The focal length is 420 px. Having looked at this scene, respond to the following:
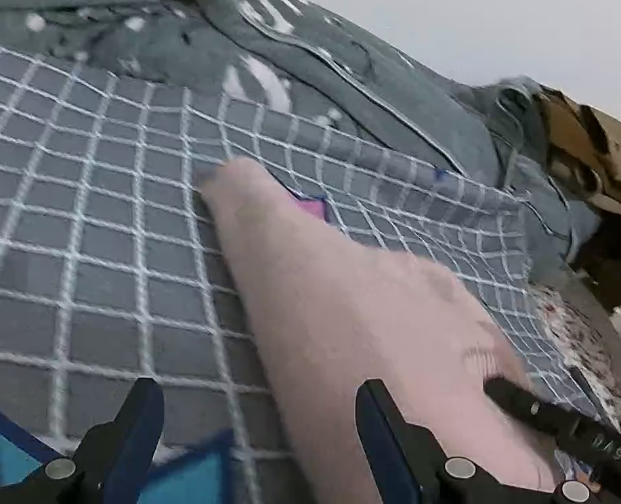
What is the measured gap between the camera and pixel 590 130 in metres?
0.629

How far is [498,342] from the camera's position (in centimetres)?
28.3

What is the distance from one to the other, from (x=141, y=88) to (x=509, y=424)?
447mm

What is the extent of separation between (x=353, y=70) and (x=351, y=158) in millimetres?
135

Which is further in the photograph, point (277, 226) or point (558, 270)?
point (558, 270)

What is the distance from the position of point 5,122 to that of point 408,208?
18.92 inches

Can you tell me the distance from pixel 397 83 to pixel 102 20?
41.8cm

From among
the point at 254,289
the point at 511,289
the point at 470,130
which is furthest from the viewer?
the point at 470,130

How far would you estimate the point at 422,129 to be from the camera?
56.6cm

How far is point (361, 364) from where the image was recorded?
0.185 m

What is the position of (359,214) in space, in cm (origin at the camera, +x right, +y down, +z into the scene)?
(5.6, -4.2, 47.2)

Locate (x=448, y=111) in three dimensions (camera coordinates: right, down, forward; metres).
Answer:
(0.230, -0.230, 0.632)

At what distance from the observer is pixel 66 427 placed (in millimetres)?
135

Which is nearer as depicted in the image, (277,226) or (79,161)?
(277,226)

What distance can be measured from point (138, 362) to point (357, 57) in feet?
1.753

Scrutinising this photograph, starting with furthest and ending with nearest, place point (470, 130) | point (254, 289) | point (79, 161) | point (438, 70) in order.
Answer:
point (438, 70)
point (470, 130)
point (79, 161)
point (254, 289)

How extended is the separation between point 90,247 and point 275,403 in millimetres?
140

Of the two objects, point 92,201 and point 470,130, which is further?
point 470,130

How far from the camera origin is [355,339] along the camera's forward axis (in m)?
0.195

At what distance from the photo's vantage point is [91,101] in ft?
1.126

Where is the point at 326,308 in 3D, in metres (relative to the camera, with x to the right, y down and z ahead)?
(0.008, 0.028, 0.209)

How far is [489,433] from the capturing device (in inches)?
7.44

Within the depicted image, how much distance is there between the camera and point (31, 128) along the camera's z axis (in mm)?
272
